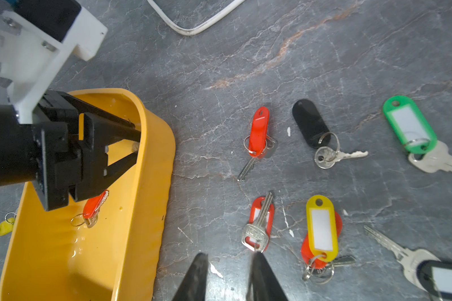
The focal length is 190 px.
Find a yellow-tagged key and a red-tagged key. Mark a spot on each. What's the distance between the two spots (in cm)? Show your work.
Yellow-tagged key: at (320, 209), depth ≈ 16.4 cm
Red-tagged key: at (307, 254), depth ≈ 16.3 cm
Offset across the image ≈ 3.8 cm
Depth offset = 16.4 − 16.3 = 0.1 cm
Straight-line distance = √(offset across the image² + depth offset²) = √(3.8² + 0.1²) = 3.8 cm
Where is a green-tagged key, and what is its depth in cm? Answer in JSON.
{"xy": [414, 131], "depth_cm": 15.1}
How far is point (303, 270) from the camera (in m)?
0.165
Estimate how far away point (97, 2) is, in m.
0.348
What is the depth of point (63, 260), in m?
0.247
